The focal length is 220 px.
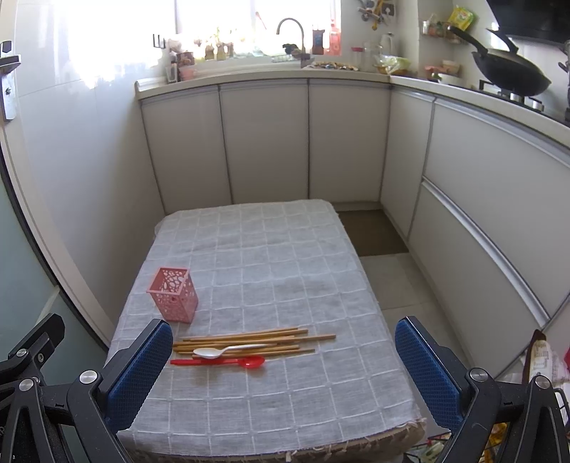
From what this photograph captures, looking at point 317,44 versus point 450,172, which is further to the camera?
point 317,44

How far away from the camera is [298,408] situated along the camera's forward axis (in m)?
0.371

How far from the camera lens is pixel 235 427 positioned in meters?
0.341

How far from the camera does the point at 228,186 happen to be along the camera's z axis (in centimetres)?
123.2

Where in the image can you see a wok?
(509,78)

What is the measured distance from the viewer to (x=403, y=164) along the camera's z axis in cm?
105.2

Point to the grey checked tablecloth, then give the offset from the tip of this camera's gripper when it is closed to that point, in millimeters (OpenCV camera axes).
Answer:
(285, 409), offset (-2, 265, 241)

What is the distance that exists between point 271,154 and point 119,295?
909mm

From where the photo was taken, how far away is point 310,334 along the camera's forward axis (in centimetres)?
50.0

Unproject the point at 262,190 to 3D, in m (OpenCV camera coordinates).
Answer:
(-0.121, -0.240, 1.272)

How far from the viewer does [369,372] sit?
1.369ft

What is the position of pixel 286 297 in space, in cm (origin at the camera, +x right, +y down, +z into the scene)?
(0.2, 13.9, 57.9)

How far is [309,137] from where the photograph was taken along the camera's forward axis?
1.138 meters

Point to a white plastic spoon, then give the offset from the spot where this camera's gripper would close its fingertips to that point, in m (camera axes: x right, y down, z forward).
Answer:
(208, 353), offset (-0.150, 0.186, 0.304)

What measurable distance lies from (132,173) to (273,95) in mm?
701

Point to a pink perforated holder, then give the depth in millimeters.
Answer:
[174, 300], 471 millimeters

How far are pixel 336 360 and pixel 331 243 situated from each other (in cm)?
36.3

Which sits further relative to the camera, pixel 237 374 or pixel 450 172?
pixel 450 172

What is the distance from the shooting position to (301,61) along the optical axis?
1229 millimetres

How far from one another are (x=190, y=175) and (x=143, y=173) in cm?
24.4

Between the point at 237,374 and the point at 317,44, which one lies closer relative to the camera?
the point at 237,374
